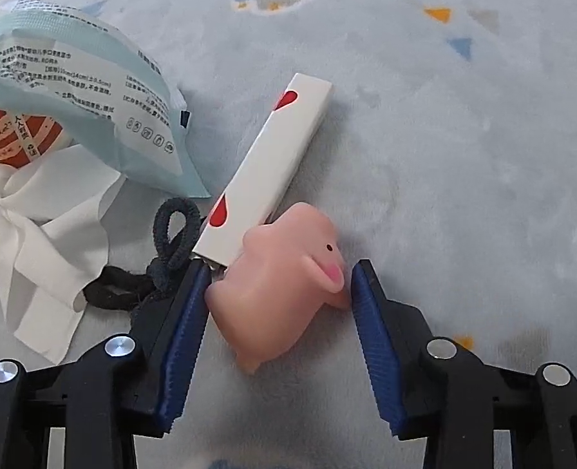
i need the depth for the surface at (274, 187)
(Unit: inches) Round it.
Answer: 5 inches
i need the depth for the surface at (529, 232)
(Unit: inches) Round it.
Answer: 5 inches
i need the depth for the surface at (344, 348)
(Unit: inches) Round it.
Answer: 5 inches
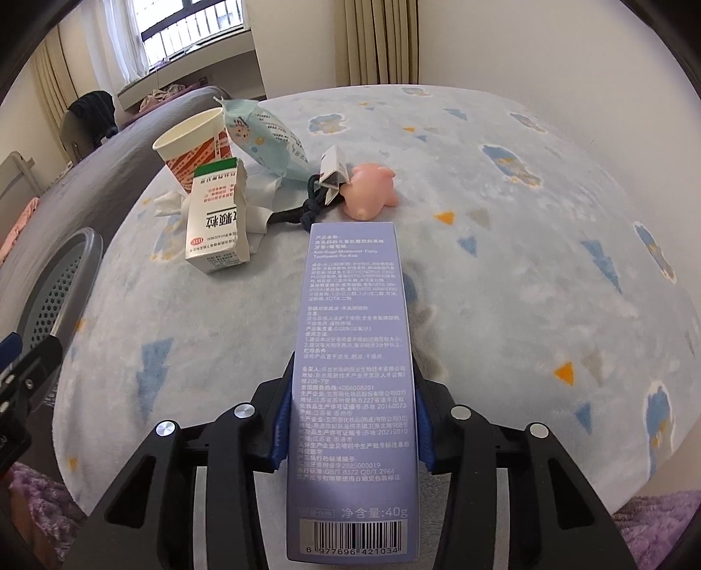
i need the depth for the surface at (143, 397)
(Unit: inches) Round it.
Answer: 5 inches
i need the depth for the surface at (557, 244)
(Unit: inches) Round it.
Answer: 6 inches
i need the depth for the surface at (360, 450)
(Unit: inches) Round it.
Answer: 3 inches
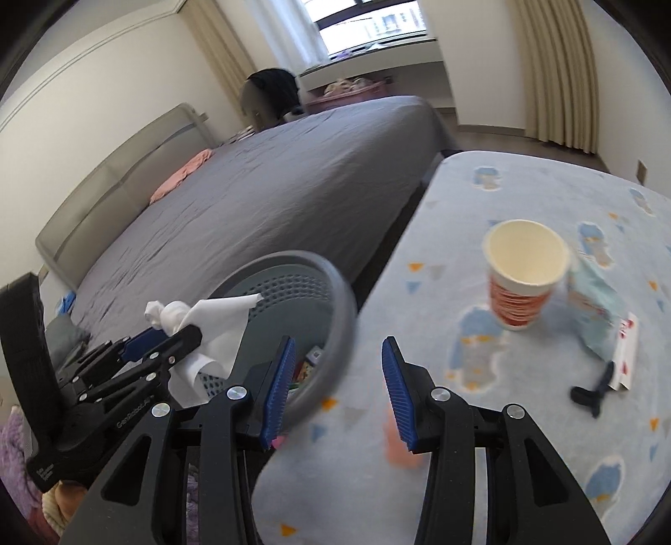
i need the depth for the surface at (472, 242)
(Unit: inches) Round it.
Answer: 11 inches
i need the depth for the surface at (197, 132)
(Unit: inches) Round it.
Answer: 71 inches
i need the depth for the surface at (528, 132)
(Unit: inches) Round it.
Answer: 43 inches
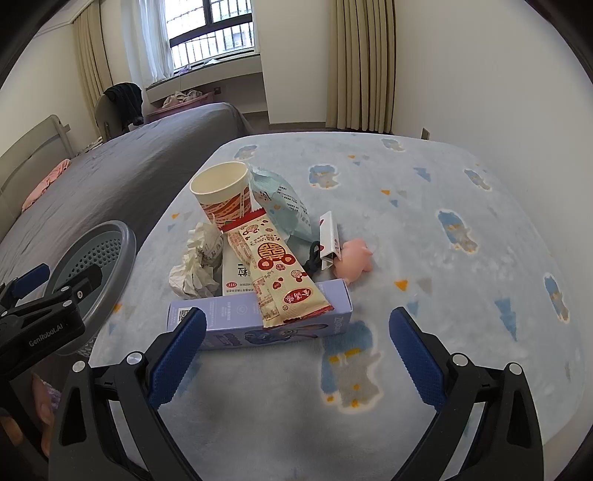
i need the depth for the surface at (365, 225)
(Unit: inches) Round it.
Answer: 11 inches
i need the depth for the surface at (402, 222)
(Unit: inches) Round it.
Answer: 11 inches
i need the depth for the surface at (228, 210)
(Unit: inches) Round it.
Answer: 10 inches
